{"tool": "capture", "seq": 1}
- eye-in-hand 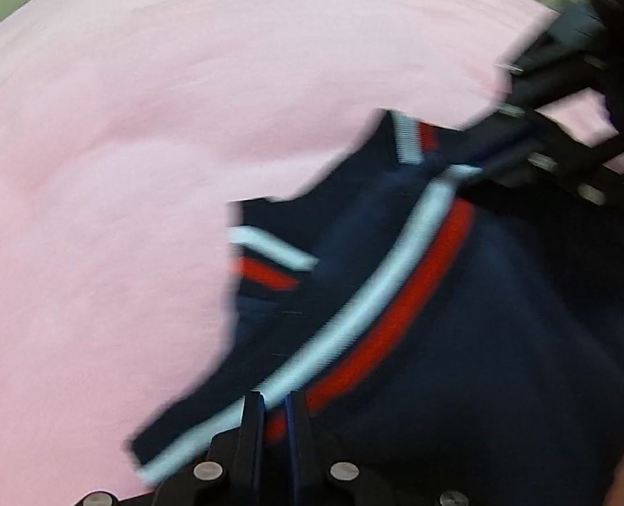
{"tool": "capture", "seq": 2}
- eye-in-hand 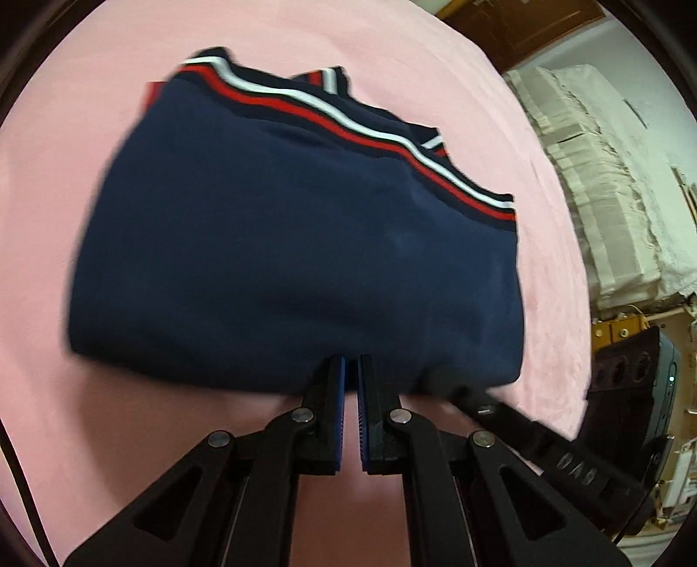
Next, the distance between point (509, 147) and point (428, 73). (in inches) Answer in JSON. {"estimate_in": 5.9}
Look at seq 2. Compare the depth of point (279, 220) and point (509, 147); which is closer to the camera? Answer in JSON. {"estimate": "point (279, 220)"}
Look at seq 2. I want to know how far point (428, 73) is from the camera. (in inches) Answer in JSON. {"estimate_in": 8.5}
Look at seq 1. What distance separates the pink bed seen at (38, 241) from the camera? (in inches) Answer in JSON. {"estimate_in": 5.7}
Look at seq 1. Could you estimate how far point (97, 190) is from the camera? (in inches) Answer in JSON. {"estimate_in": 6.2}
